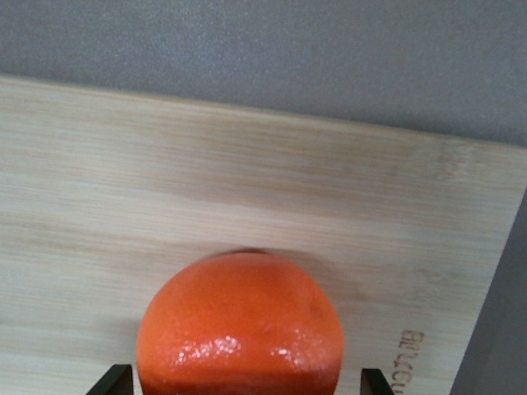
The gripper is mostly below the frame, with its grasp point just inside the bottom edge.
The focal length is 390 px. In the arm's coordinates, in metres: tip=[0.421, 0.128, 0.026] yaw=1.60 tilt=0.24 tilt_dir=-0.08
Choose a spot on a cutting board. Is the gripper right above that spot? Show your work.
Cutting board: pixel (87, 193)
Going straight down, the gripper lands at: (247, 388)
Gap right in the picture ≈ -0.063 m
Gap up in the picture ≈ 0.083 m
Picture right, in the arm's axes = (cos(yaw), sin(yaw)) = (cos(1.60), sin(1.60)) = (-0.029, 1.000)
Picture up, in the arm's axes = (-sin(yaw), cos(yaw)) = (-1.000, -0.029)
Move = gap right * picture right + gap up * picture up = -0.063 * (-0.029, 1.000) + 0.083 * (-1.000, -0.029) = (-0.081, -0.065) m
Goal = tip + move = (0.421, 0.128) + (-0.081, -0.065) = (0.340, 0.063) m
Distance to move = sqrt((-0.081)^2 + (-0.065)^2) = 0.104 m
Lined up (within 0.02 m)? 0.104 >= 0.02, so no
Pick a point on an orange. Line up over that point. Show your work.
Orange: pixel (241, 343)
Going straight down, the gripper lands at: (247, 388)
Gap right in the picture ≈ 0.002 m
Gap up in the picture ≈ 0.045 m
Picture right, in the arm's axes = (cos(yaw), sin(yaw)) = (cos(1.60), sin(1.60)) = (-0.029, 1.000)
Picture up, in the arm's axes = (-sin(yaw), cos(yaw)) = (-1.000, -0.029)
Move = gap right * picture right + gap up * picture up = 0.002 * (-0.029, 1.000) + 0.045 * (-1.000, -0.029) = (-0.045, 0.001) m
Goal = tip + move = (0.421, 0.128) + (-0.045, 0.001) = (0.376, 0.129) m
Distance to move = sqrt((-0.045)^2 + 0.001^2) = 0.045 m
Lined up before the move (within 0.02 m)? 0.045 >= 0.02, so no
